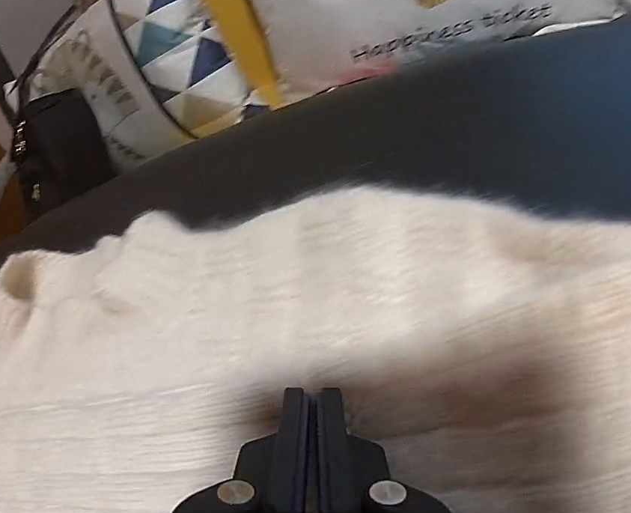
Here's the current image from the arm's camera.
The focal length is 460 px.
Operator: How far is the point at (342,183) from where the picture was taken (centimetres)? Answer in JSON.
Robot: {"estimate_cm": 16.0}
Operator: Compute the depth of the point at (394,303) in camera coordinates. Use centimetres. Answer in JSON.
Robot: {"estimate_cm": 12.4}
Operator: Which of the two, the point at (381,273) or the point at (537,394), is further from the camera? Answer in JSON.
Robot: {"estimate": "point at (381,273)"}
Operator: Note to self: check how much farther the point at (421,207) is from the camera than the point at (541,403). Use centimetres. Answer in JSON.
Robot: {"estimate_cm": 4.2}
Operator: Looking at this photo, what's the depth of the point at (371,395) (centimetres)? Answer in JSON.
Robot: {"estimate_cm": 11.3}
